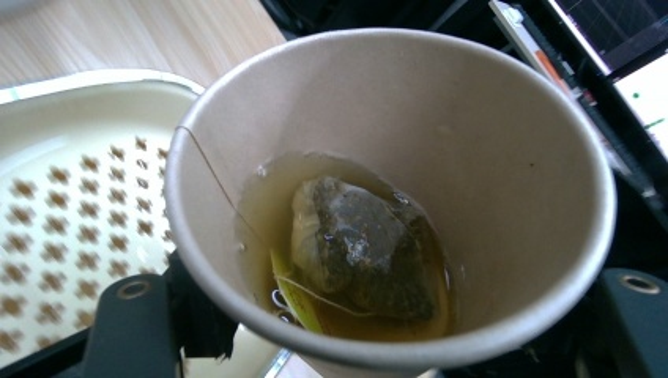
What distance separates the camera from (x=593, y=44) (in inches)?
56.41

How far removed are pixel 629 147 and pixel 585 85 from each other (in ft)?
1.002

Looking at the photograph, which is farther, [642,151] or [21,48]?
[642,151]

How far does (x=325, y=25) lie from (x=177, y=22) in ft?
5.253

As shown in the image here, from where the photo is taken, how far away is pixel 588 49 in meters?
1.394

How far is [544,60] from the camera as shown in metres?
1.274

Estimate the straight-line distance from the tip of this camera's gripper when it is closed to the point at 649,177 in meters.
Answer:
1.770

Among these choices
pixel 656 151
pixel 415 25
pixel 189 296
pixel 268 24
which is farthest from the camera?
pixel 415 25

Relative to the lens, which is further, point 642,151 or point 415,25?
point 415,25

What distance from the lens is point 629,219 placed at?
123.3 centimetres

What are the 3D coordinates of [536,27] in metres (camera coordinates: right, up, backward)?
(0.846, 0.672, -1.416)

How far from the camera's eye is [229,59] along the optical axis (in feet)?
1.242

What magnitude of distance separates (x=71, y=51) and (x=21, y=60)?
35mm

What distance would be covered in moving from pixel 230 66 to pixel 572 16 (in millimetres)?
1643

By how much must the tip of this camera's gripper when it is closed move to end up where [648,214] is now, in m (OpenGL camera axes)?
(1.088, -0.085, -1.073)

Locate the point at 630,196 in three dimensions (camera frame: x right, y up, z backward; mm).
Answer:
(1045, -26, -1193)

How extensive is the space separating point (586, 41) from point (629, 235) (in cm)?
80.5

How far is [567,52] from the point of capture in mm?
1414

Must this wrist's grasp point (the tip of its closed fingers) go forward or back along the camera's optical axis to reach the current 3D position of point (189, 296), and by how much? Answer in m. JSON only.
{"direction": "back", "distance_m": 0.042}

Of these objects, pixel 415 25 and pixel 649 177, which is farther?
pixel 415 25

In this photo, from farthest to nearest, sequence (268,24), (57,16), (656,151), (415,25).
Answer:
(415,25), (656,151), (268,24), (57,16)

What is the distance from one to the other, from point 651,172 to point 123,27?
1.788m

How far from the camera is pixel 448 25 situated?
75.43 inches

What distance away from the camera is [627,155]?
4.548ft

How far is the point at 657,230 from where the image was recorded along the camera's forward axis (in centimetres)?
118.6

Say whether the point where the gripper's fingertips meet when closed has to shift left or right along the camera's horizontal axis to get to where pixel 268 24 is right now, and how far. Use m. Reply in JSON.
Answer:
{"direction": "left", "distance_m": 0.095}

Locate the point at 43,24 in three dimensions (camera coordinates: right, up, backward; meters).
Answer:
(-0.229, 0.130, -0.269)
